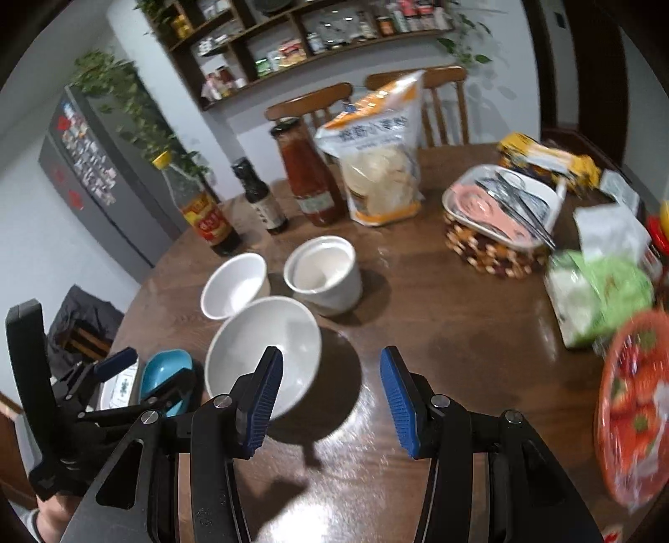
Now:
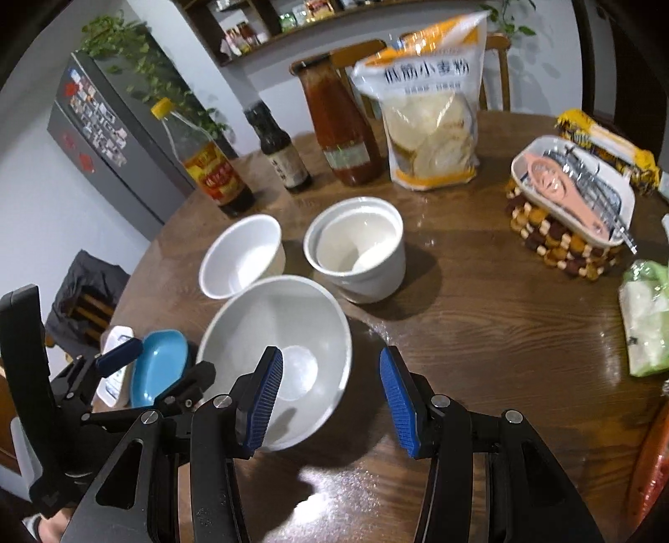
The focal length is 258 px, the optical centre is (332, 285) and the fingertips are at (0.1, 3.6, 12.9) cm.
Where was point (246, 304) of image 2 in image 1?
[242, 321]
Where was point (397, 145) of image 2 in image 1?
[353, 191]
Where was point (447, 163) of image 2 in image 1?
[394, 202]
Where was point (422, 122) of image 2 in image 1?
[371, 172]
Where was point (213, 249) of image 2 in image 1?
[211, 280]
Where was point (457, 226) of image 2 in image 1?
[404, 251]
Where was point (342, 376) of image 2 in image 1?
[314, 369]
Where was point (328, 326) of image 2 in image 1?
[305, 334]
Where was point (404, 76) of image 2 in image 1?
[356, 135]
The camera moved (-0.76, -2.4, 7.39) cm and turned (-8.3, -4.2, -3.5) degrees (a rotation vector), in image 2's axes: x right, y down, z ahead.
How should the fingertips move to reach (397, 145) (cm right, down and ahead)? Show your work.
Match in image 1: (353, 191)
Lens distortion: too large to triangulate
Estimated depth ≈ 25.0 cm
Right of the camera ≈ 7.3 cm
Down from the camera ≈ -15.6 cm
From the fingertips = (right, down, depth) - fingertips = (7.3, -15.6, 25.0) - (0.1, 3.6, 12.9) = (7.2, -19.2, 12.1) cm
If I closed now, would that point be between the fingertips? no
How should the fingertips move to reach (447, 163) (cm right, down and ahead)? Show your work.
Match in image 1: (394, 202)
Lens distortion: too large to triangulate
Estimated depth ≈ 24.7 cm
Right of the camera ≈ 13.0 cm
Down from the camera ≈ -13.8 cm
From the fingertips = (right, down, depth) - fingertips = (13.0, -13.8, 24.7) - (0.1, 3.6, 12.9) = (12.9, -17.4, 11.8) cm
If I closed now, would that point be between the fingertips? no
